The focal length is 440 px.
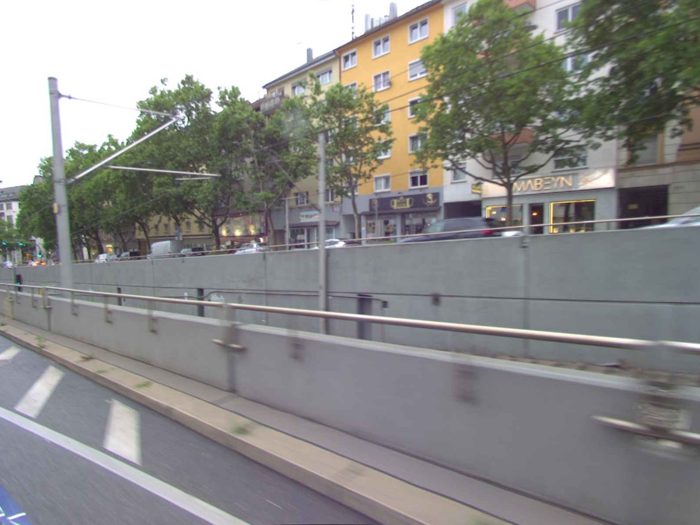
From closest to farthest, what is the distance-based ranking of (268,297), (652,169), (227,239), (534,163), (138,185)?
(268,297), (652,169), (534,163), (138,185), (227,239)

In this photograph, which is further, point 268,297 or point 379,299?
point 268,297

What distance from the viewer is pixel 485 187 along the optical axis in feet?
101

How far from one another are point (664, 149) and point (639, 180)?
1801 mm

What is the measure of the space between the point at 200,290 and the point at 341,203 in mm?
22073

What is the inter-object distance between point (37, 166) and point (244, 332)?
71477 millimetres

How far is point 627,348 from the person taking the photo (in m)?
9.45

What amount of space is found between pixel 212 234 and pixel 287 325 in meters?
34.1

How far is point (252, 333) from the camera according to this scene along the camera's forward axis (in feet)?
58.6

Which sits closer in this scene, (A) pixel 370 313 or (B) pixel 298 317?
(A) pixel 370 313

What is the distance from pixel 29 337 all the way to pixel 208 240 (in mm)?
51248

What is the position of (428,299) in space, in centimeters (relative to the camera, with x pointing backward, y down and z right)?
(-1237, 99, 218)

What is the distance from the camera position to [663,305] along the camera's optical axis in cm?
899

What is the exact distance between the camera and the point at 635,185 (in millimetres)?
25114

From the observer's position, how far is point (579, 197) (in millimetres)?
26854

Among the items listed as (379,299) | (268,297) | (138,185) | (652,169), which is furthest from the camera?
(138,185)

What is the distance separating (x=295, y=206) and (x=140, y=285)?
23144 mm

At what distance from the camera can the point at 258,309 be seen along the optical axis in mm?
17423

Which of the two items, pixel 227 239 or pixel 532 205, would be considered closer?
pixel 532 205

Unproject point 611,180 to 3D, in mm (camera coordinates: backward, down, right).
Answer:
(-25536, -4485, 14783)

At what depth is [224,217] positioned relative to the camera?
55.0 meters

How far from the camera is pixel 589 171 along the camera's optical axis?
86.1 feet

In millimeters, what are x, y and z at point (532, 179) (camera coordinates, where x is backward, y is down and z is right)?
(-28568, -5191, 11608)
